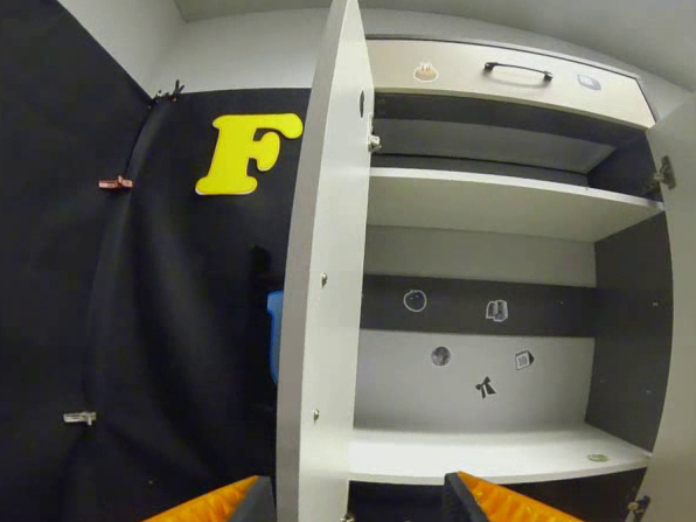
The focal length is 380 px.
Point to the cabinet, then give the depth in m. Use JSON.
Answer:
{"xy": [498, 200], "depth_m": 0.561}

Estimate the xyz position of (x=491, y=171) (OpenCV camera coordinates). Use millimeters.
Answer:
(314, -234, 771)

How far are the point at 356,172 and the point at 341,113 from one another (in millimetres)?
98

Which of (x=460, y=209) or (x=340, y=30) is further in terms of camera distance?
(x=460, y=209)

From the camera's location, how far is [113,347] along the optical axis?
0.813 meters

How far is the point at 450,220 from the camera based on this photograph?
68.9 cm

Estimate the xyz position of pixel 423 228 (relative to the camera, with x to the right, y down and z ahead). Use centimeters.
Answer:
(15.4, -7.8, 75.7)

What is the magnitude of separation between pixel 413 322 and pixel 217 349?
0.498 metres

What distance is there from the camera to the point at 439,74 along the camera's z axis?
1.787 ft

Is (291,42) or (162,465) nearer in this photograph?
(162,465)

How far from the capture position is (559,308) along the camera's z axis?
26.66 inches

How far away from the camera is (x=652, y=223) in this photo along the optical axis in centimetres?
48.0

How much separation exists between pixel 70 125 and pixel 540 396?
1283 mm

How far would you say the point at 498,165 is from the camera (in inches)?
30.35

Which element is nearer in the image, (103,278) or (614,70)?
(614,70)

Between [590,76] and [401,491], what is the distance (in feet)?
3.243

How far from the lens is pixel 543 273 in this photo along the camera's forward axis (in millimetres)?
700

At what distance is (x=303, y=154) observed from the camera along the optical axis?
23.0cm
